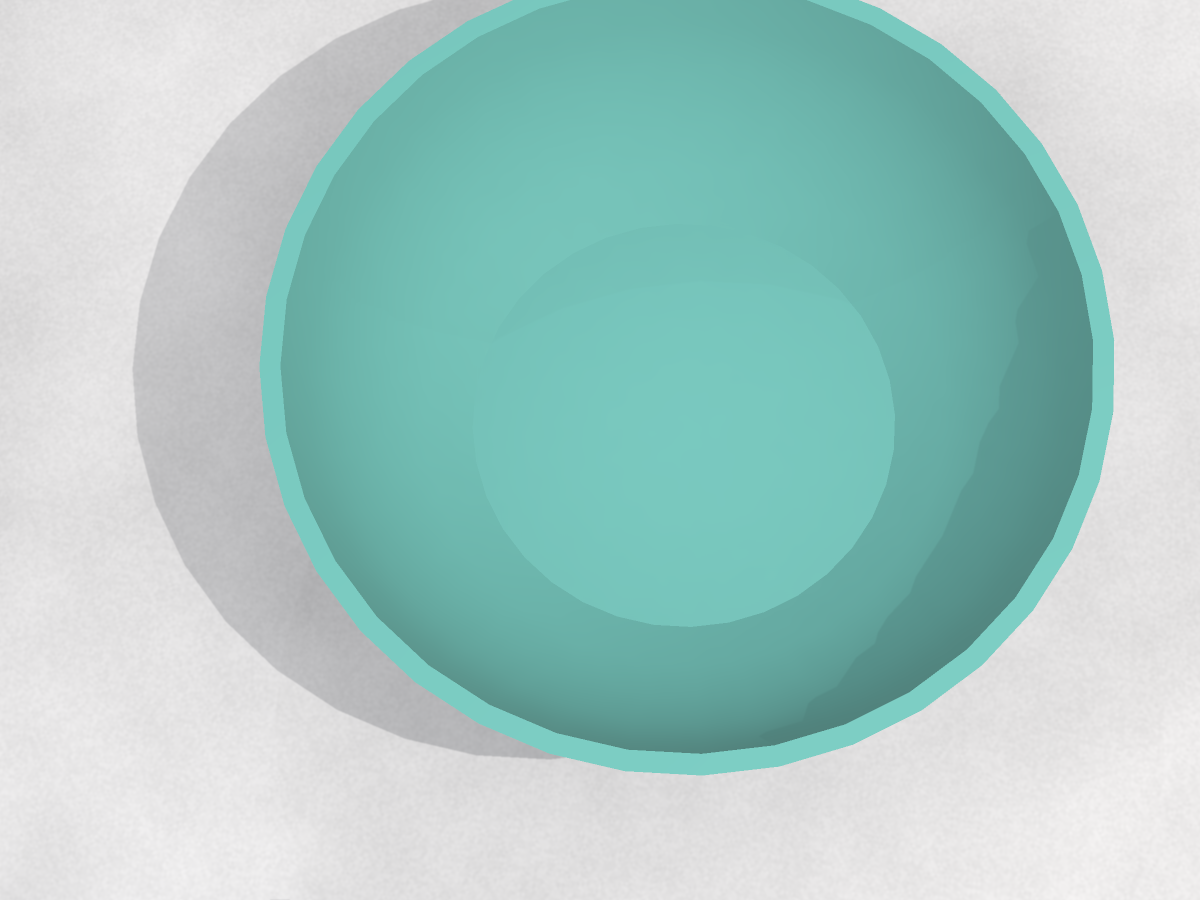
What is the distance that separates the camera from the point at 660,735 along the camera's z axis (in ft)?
1.389

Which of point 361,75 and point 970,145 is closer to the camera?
point 970,145

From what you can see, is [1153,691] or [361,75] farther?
[361,75]

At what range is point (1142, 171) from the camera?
1.560 ft

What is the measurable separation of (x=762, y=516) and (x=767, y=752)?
0.175 feet

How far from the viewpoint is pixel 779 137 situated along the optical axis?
0.462 meters

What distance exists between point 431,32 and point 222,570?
0.094 m

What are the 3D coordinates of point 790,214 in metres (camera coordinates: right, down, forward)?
(0.029, -0.036, 0.466)

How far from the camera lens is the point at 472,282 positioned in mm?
462

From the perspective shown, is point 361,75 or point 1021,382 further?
point 361,75

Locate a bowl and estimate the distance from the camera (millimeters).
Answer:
(687, 375), 462 millimeters

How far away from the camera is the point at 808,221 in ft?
1.528

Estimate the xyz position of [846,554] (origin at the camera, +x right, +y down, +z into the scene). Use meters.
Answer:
(0.037, 0.016, 0.454)

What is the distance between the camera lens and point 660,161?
466mm

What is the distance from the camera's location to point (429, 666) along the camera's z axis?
16.41 inches

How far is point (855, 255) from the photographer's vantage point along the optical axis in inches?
18.27

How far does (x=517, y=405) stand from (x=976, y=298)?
0.234ft

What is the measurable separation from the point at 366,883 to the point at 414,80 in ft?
0.387
